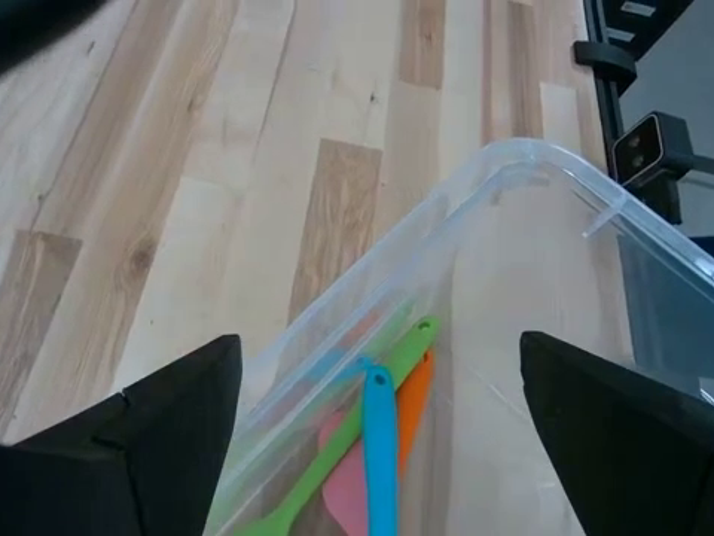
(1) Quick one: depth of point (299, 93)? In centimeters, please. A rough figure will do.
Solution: 38 centimeters
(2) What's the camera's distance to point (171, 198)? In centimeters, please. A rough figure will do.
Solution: 32 centimeters
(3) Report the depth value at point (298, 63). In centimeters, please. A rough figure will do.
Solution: 39 centimeters
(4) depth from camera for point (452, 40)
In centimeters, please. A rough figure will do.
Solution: 43 centimeters
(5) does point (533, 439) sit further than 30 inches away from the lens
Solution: no
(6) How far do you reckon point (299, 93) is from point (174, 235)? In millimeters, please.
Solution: 153 millimeters
